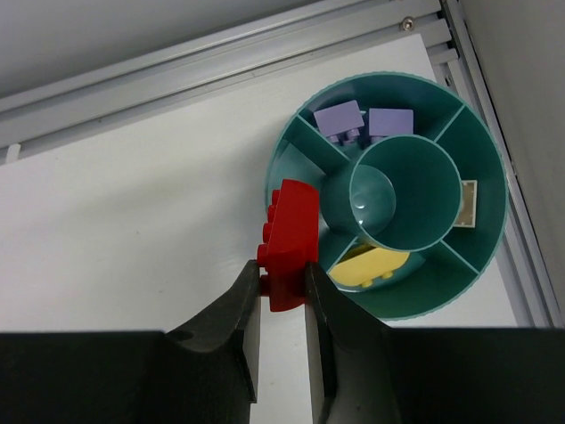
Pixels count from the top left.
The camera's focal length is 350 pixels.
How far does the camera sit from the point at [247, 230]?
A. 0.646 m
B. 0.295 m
B

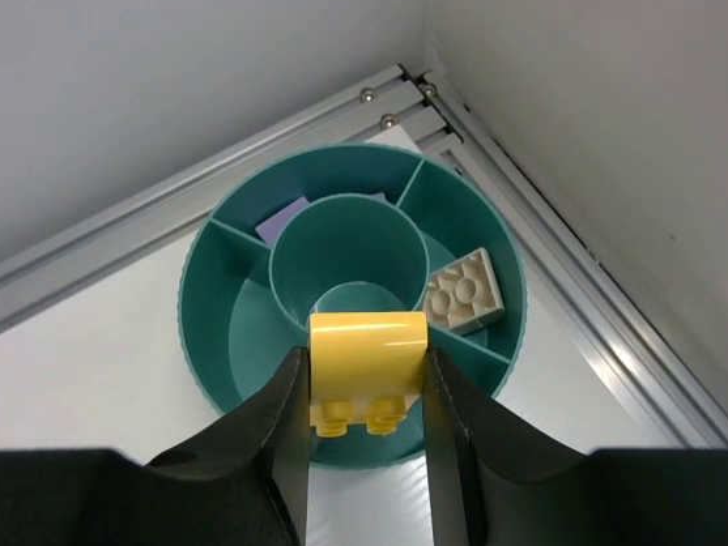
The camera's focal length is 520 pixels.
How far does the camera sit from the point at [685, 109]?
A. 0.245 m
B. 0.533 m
A

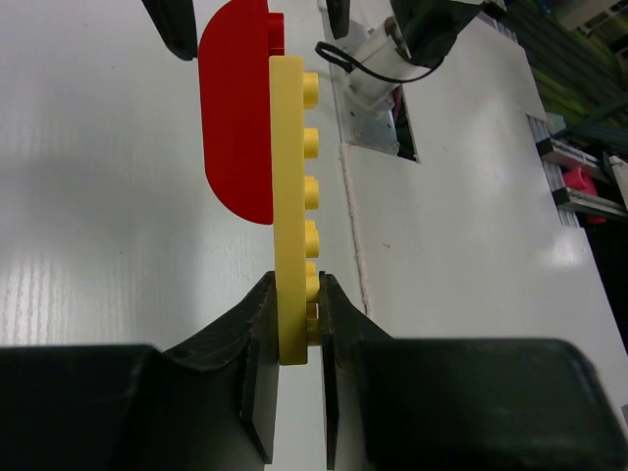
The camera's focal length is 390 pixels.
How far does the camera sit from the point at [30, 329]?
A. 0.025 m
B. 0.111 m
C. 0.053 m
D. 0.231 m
D

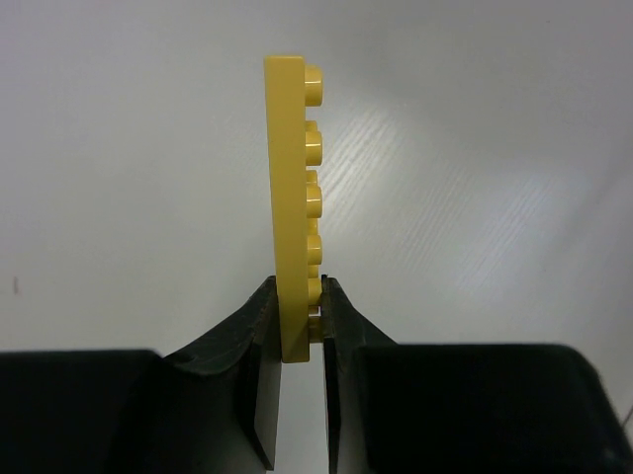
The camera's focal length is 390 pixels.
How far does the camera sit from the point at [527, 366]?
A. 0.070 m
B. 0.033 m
B

